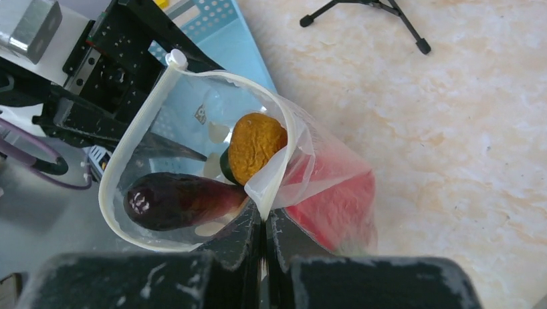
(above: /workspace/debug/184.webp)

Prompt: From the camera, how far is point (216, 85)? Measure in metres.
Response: 0.247

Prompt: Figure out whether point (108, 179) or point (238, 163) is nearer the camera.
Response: point (108, 179)

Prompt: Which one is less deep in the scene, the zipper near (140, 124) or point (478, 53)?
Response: zipper near (140, 124)

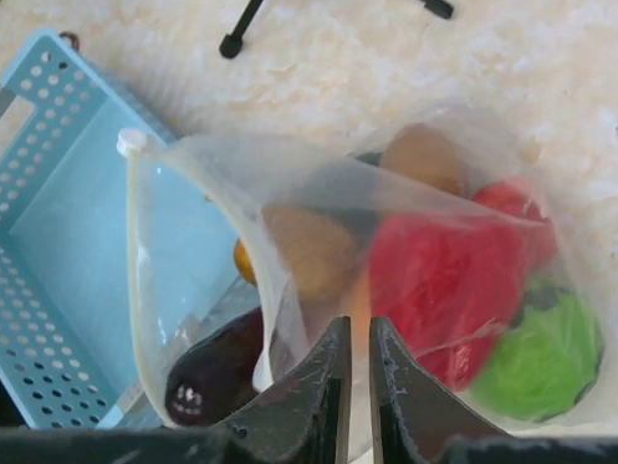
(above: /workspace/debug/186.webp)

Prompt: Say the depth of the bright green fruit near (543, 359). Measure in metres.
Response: 0.259

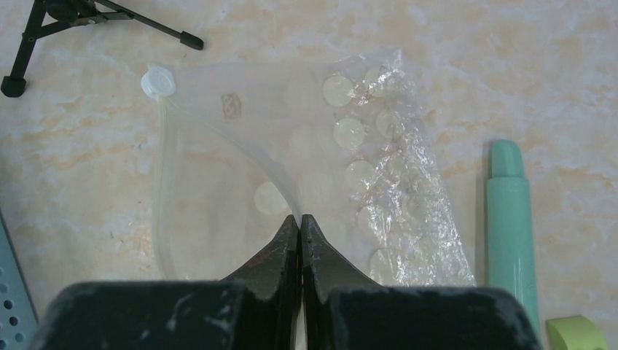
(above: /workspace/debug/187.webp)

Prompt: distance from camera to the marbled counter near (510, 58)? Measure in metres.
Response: 0.307

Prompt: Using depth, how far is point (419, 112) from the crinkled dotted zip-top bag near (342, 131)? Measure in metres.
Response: 0.077

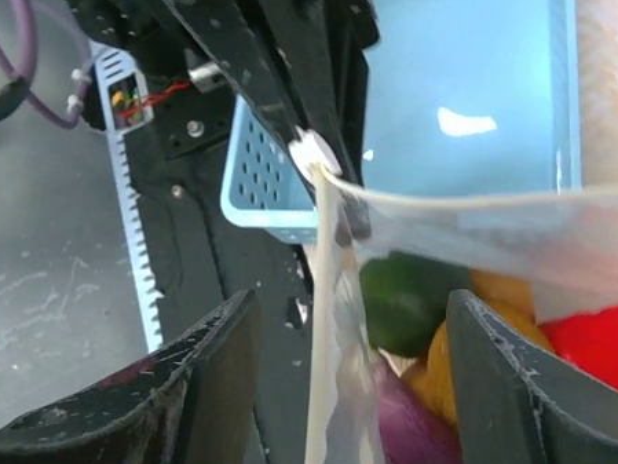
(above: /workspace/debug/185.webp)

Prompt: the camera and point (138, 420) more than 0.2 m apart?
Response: nope

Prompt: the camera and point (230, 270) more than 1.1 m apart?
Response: nope

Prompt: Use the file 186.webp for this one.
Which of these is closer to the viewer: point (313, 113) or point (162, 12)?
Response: point (313, 113)

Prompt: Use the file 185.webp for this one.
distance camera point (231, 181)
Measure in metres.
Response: 0.374

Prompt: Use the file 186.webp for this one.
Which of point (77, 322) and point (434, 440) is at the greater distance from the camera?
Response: point (77, 322)

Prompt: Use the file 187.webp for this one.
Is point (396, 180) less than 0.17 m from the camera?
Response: nope

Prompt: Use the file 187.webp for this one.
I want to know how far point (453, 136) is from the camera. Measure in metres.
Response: 0.298

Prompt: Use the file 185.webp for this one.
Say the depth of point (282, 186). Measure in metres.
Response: 0.440

